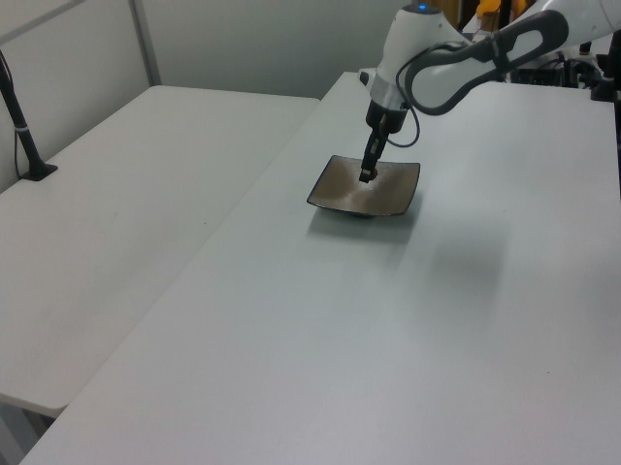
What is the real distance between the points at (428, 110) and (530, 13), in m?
0.211
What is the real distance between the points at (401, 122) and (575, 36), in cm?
35.1
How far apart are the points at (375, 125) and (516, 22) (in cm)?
32.9
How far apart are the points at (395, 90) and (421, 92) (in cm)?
12.3
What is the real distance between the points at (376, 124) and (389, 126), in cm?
2.4
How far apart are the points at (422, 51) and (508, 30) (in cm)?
17.9
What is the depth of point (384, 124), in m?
1.134
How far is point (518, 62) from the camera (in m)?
0.903
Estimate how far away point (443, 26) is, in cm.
101.5
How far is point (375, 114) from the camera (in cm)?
113.2
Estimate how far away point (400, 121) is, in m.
1.137
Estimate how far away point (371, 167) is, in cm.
118.4
